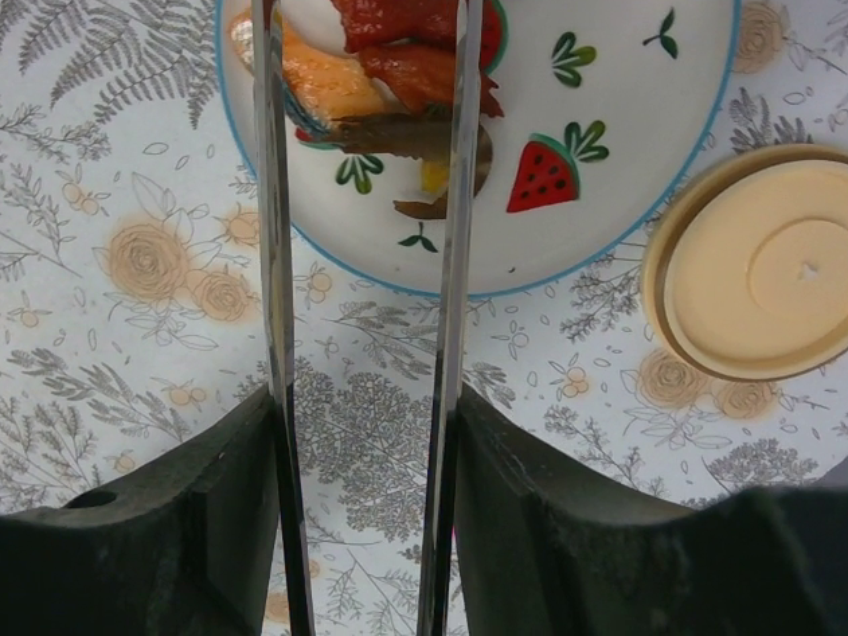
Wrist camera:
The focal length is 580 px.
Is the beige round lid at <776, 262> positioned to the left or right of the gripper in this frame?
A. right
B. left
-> A
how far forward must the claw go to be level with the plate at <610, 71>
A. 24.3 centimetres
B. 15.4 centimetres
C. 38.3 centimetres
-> B
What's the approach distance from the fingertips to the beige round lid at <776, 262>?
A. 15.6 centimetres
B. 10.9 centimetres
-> B
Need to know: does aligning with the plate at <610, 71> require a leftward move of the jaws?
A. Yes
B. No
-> B
